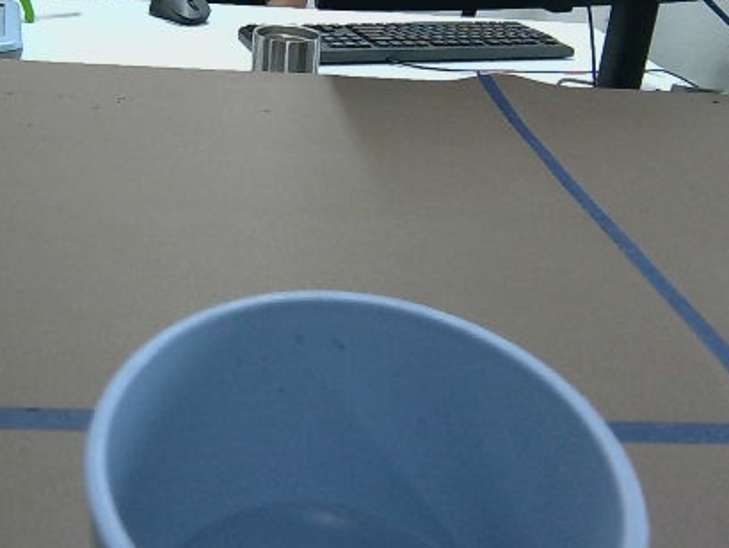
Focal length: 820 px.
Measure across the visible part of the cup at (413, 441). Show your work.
Actual size ≈ 7.7 cm
Edge pixels: (88, 441), (617, 441)
Size in the image = 617 - 88 = 529 px
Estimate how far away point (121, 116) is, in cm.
53.6
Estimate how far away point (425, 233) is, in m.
0.412
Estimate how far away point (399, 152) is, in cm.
51.0
